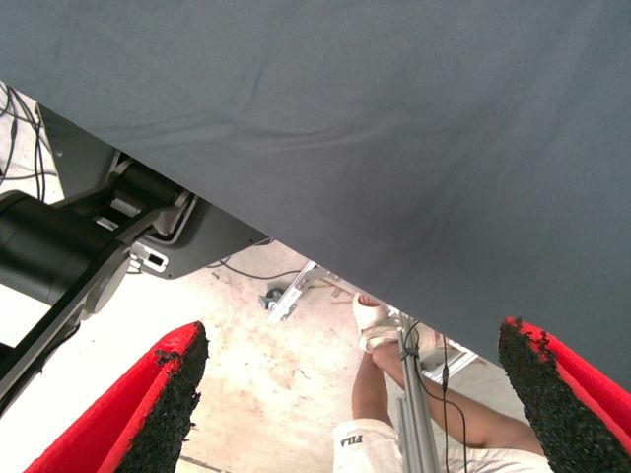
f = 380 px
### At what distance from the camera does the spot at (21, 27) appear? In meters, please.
About 0.238 meters from the camera.

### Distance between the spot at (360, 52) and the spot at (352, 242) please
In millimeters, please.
roughly 139 millimeters

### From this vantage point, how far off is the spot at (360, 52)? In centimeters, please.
It's 24.0 centimeters away.

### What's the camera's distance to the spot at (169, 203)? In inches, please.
Maybe 33.5 inches.

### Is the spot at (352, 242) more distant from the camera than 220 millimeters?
yes

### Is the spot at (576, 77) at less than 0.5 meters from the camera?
yes

